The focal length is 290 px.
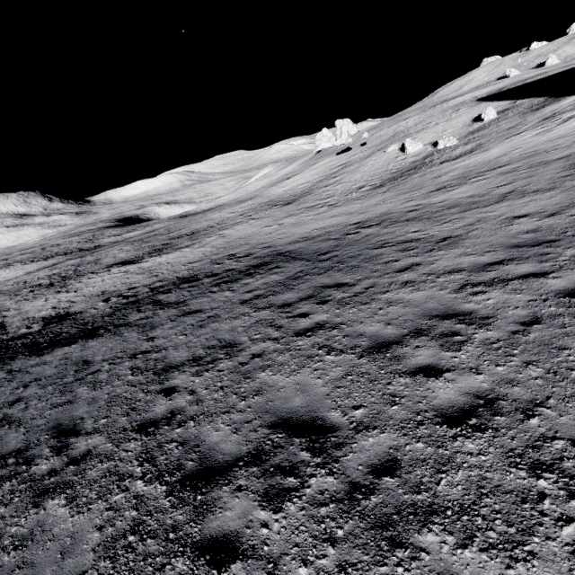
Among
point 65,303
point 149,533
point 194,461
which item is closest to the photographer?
point 149,533

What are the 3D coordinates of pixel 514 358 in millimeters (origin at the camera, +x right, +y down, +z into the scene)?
(3834, 1207, 4859)

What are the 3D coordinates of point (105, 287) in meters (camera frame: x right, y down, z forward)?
(-14.39, 0.04, 22.73)

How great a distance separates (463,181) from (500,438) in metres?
16.5

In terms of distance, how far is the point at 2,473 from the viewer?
19.4 ft

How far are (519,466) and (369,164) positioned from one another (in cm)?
3614

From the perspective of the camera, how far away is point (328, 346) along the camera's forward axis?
6793 millimetres

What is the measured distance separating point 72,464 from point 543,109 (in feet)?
110

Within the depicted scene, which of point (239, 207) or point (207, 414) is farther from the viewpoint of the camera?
point (239, 207)

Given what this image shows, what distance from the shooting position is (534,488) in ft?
10.4

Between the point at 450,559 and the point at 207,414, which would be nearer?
the point at 450,559

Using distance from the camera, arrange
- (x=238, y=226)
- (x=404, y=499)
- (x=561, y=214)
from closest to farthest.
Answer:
(x=404, y=499), (x=561, y=214), (x=238, y=226)

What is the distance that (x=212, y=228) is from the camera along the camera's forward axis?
37781mm

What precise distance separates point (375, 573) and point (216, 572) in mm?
1800

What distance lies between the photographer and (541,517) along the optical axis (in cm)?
295

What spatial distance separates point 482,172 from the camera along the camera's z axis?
16562 millimetres

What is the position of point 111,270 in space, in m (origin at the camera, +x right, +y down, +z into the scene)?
(-18.27, -1.73, 29.91)

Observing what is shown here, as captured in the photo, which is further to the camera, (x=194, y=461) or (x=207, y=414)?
(x=207, y=414)

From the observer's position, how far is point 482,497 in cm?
324

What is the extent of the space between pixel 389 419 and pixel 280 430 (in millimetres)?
1813

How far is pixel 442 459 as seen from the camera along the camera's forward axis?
3.74m

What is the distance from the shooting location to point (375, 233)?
14.1 metres

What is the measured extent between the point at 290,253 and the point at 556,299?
1146 centimetres
